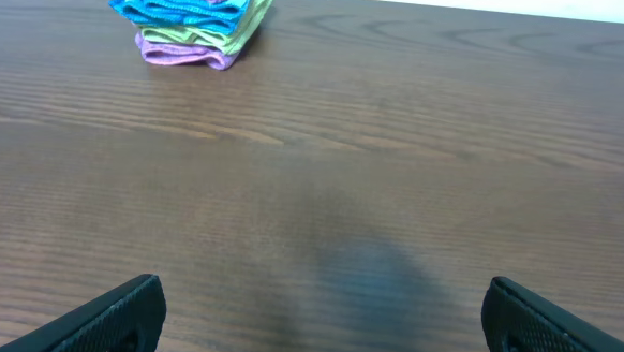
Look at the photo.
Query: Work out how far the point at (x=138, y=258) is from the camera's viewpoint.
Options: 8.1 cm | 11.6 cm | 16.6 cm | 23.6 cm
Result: 23.6 cm
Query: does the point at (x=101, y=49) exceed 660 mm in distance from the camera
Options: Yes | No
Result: No
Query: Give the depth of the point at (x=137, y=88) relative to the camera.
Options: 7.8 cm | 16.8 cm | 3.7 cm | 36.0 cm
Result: 36.0 cm
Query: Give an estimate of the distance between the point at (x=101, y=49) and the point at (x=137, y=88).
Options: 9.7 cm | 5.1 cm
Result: 9.7 cm
